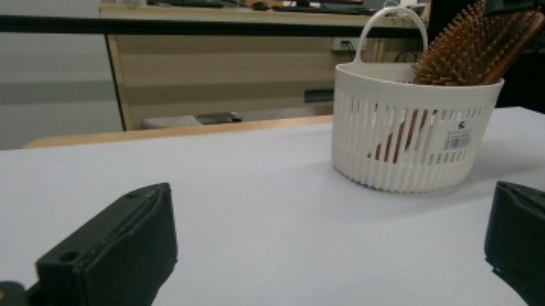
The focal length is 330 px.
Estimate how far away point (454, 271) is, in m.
0.218
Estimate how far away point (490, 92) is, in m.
0.276
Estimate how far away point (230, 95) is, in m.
1.455
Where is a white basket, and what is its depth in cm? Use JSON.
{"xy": [398, 156], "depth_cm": 29.0}
